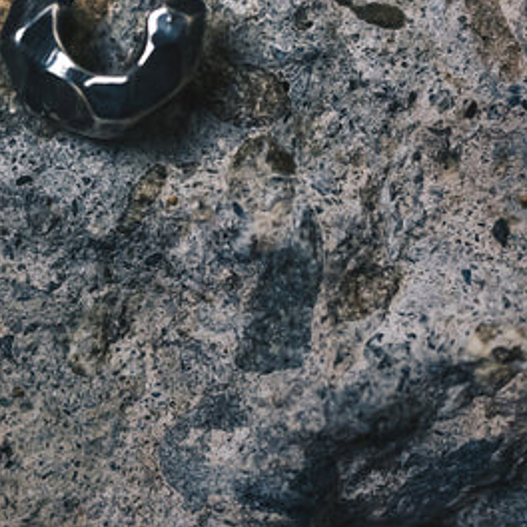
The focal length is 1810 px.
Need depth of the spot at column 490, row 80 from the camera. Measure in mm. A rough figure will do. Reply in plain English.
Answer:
Estimated at 124 mm.
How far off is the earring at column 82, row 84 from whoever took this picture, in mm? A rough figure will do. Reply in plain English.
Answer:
Its depth is about 121 mm.
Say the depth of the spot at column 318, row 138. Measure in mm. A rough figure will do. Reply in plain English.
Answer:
Roughly 124 mm.
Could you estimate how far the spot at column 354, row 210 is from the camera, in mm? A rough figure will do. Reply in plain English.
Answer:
123 mm, roughly.
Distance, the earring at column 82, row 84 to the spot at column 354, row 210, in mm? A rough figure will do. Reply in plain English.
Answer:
The distance is about 20 mm.
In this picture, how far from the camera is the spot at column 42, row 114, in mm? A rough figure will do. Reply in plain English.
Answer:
It's 124 mm away.
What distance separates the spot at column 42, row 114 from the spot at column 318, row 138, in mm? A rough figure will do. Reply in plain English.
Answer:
About 19 mm, straight-line.
